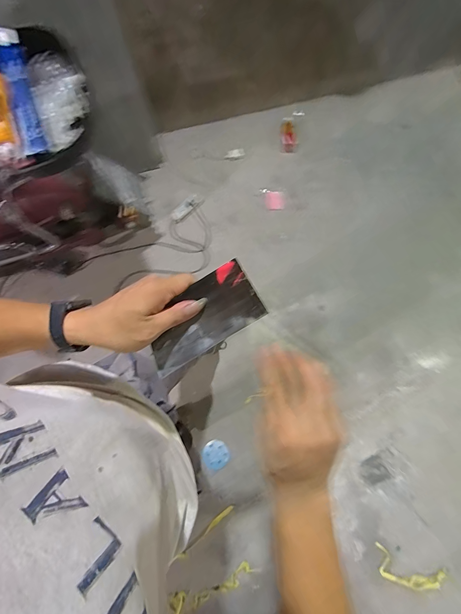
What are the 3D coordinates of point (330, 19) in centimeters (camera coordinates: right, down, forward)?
(45.7, -131.3, 134.1)

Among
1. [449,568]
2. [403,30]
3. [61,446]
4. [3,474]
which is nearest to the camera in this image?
[3,474]

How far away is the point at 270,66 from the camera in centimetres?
145.4

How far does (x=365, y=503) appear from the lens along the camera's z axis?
127.1 centimetres

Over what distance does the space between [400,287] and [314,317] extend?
44.3 centimetres

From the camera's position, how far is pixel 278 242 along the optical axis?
4.956 ft

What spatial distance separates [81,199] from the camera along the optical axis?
3.403ft

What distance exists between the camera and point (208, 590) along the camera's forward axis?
47.99 inches

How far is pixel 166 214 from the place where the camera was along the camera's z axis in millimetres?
1494

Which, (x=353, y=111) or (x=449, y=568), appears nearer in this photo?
(x=449, y=568)

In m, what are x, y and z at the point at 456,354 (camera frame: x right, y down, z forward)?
(1.072, 0.223, 1.395)

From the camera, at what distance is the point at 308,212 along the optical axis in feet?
5.021

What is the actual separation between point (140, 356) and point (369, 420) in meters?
1.204

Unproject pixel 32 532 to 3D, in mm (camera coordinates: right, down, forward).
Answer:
(-126, 144, 187)

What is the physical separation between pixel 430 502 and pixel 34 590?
5.395 ft

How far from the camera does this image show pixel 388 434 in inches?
52.54

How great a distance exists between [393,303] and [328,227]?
0.493 meters

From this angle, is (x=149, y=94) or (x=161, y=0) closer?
(x=161, y=0)

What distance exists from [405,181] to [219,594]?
211.7 cm

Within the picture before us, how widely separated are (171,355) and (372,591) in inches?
61.83

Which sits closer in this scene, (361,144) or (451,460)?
(451,460)

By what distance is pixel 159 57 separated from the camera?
123.2 cm

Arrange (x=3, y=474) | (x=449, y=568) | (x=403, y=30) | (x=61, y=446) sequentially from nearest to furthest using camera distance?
(x=3, y=474), (x=61, y=446), (x=449, y=568), (x=403, y=30)
